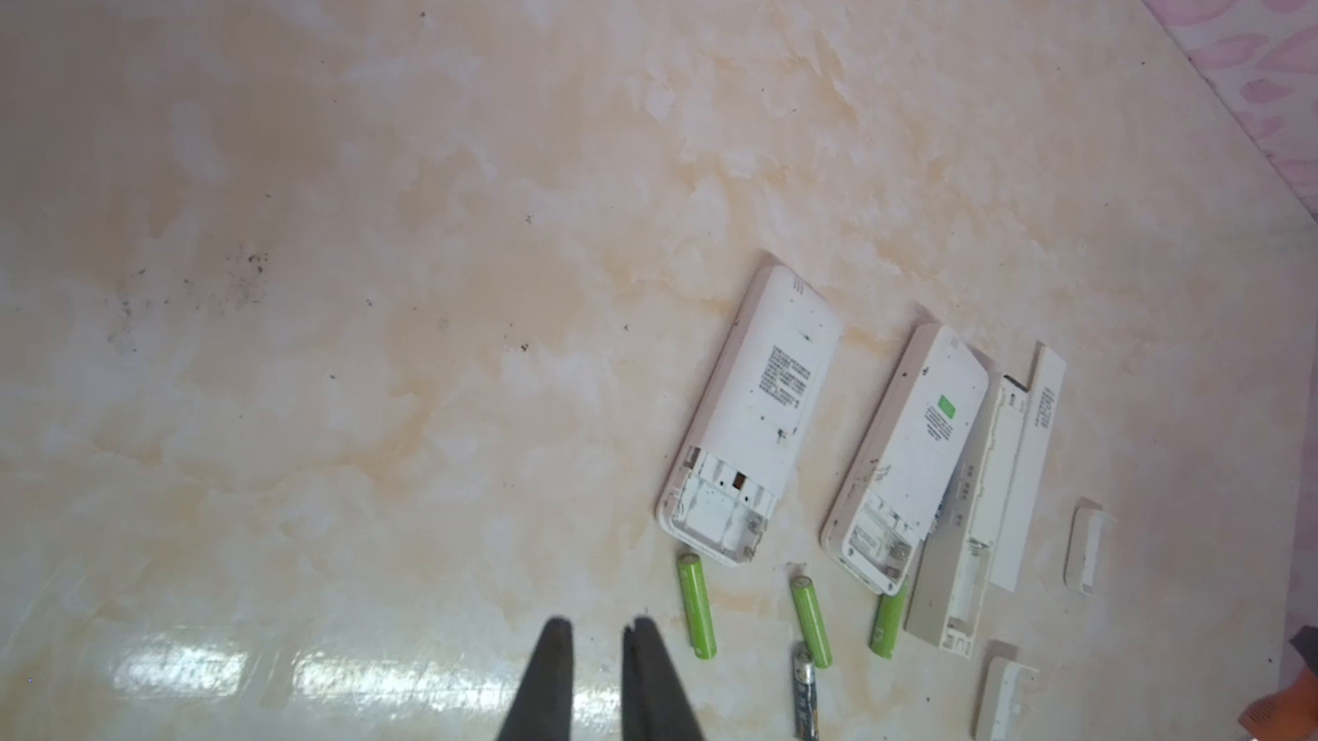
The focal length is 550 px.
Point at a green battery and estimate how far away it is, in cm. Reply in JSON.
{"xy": [805, 594], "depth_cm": 27.4}
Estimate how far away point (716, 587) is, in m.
0.261
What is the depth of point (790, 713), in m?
0.279
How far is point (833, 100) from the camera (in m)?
0.296
